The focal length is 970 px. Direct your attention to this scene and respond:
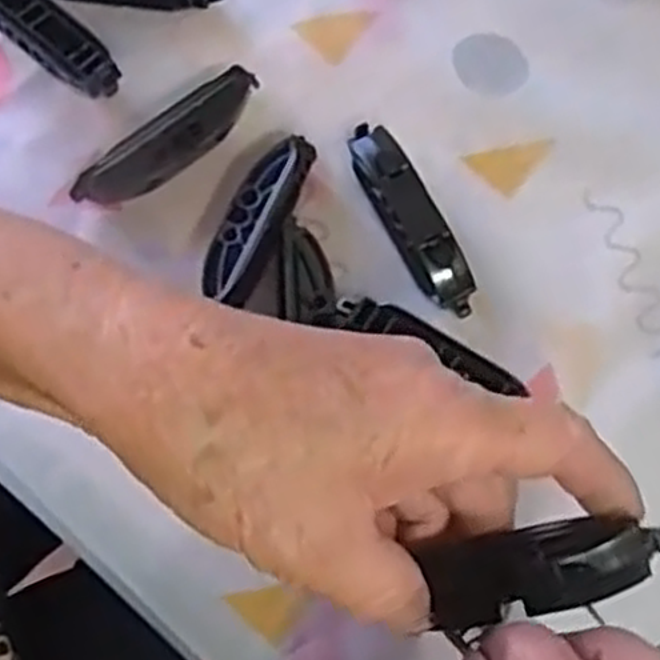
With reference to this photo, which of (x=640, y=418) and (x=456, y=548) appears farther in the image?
(x=640, y=418)

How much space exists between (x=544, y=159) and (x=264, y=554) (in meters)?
0.219

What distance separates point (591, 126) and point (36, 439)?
247 mm

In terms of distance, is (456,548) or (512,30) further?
(512,30)

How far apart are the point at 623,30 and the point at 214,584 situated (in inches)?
10.87

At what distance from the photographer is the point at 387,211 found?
36.8 cm

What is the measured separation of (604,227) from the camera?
37.9cm

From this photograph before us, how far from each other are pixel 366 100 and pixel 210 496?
0.212 m

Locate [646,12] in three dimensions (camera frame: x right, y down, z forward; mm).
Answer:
(134, -134, 402)

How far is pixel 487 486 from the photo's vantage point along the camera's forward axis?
0.900ft

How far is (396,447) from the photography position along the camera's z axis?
23.2 centimetres

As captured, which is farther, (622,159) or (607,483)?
(622,159)

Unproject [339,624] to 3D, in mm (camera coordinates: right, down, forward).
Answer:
(4, 102, 339)

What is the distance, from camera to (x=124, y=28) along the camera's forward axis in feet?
1.289

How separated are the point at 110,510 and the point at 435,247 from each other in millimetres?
154

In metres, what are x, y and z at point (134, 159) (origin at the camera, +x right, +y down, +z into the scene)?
(-0.073, -0.064, 0.368)

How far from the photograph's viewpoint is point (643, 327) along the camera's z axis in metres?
0.370

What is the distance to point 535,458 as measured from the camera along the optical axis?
248mm

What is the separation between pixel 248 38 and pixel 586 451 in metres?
0.227

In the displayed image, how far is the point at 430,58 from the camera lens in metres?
0.393

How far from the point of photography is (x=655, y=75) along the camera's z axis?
395 mm
